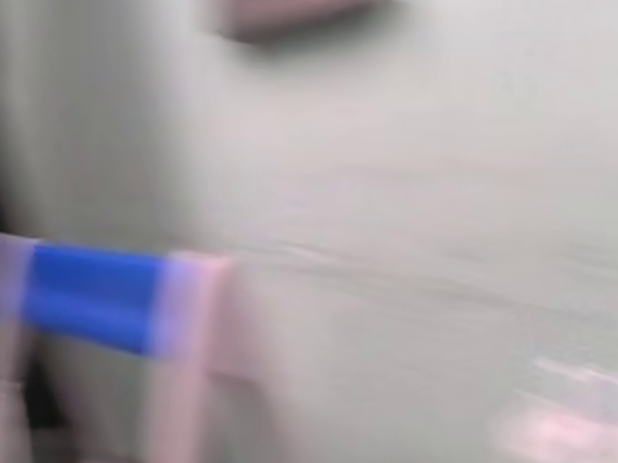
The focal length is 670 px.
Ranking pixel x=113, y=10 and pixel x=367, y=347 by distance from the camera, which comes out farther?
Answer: Pixel x=113, y=10
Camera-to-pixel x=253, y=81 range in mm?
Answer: About 927 mm
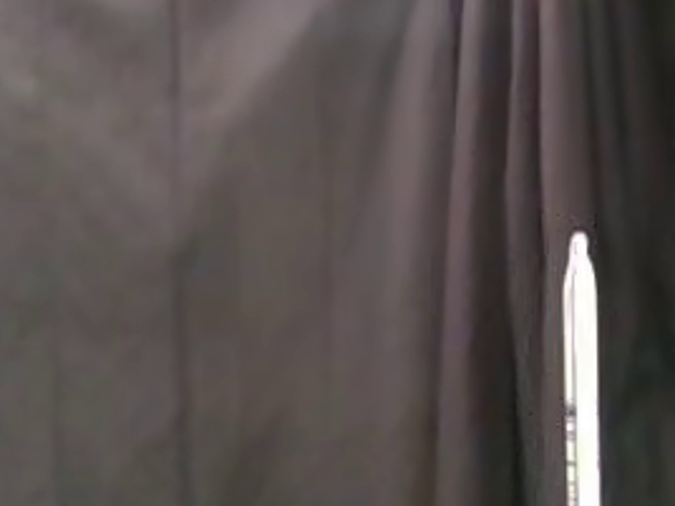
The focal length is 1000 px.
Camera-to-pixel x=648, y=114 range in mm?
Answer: About 1048 mm
